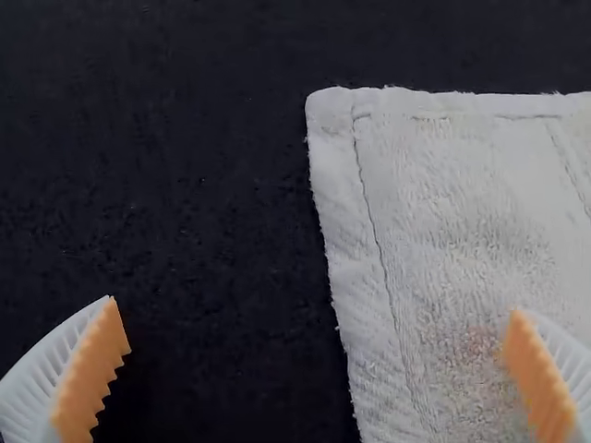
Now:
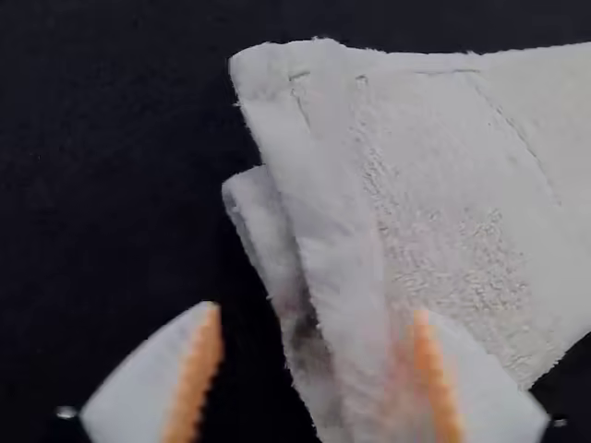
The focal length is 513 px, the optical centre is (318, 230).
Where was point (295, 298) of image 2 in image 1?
moved
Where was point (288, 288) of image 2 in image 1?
moved
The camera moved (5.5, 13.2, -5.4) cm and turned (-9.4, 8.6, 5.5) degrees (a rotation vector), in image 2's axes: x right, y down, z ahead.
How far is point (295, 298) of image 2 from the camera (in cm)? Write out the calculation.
Match in image 1: it moved, so can't triangulate
Depth ≈ 11.5 cm
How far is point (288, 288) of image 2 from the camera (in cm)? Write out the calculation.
Match in image 1: it moved, so can't triangulate
Depth ≈ 11.6 cm
